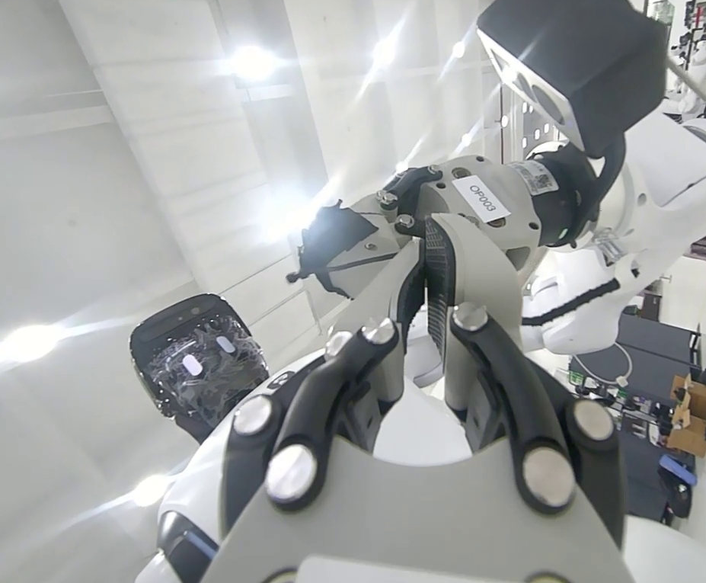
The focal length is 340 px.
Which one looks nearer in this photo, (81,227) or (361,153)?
(81,227)

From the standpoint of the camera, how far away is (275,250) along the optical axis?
5636mm

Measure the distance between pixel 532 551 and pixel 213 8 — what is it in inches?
228.11

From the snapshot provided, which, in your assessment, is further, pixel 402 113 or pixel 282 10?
pixel 402 113

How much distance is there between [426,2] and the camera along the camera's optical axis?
5.144 meters

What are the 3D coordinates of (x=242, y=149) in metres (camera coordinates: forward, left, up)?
(4.838, 1.474, 1.994)

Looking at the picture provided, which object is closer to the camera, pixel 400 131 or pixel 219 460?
pixel 219 460

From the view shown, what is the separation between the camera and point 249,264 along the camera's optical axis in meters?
5.533

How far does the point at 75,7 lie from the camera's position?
3696 millimetres

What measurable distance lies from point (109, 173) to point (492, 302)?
17.656 ft

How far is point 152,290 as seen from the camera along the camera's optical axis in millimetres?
5045

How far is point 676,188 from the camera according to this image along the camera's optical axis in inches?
6.47

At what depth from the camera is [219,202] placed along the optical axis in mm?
4978

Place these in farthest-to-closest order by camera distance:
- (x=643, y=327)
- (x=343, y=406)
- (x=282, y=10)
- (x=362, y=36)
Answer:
1. (x=362, y=36)
2. (x=282, y=10)
3. (x=643, y=327)
4. (x=343, y=406)

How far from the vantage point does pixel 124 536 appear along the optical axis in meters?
5.019

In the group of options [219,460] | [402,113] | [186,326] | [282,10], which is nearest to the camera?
[219,460]

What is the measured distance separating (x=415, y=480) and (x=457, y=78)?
7.422 meters

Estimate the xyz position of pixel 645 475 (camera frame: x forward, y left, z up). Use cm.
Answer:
(358.6, -328.1, -206.2)

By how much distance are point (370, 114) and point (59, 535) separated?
6.331 meters

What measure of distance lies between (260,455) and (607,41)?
0.444 feet

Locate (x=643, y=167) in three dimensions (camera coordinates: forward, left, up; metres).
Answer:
(0.173, -0.185, 0.077)

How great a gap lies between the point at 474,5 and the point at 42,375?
8.504 m

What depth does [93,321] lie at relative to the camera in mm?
4816
